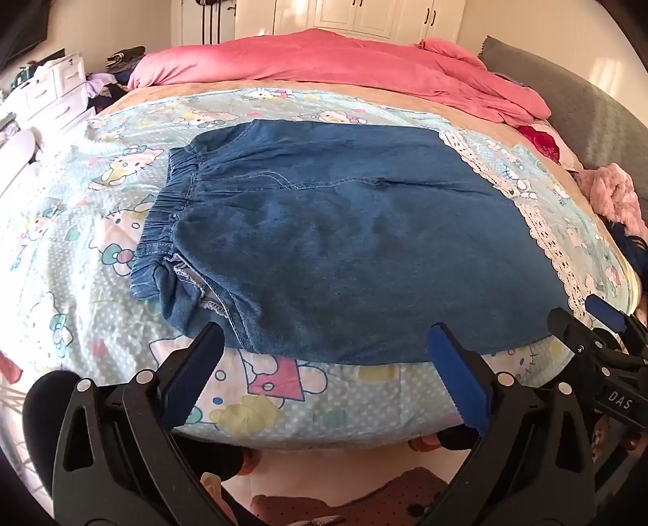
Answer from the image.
(1) which of pixel (522, 151) and pixel (420, 86) does the camera see from farther away
1. pixel (522, 151) 2. pixel (420, 86)
Solution: 2
(2) Which one is closer up, the pink duvet near (331, 61) or pixel (525, 224)?
1. the pink duvet near (331, 61) 2. pixel (525, 224)
Solution: 2
(3) Pixel (276, 85) — depth?
1. 0.22 m 2. 0.54 m 3. 0.14 m 4. 0.35 m
Solution: 2
(4) What distance separates pixel (202, 309) from the camera?
1. 0.28 m 2. 0.15 m
Solution: 2
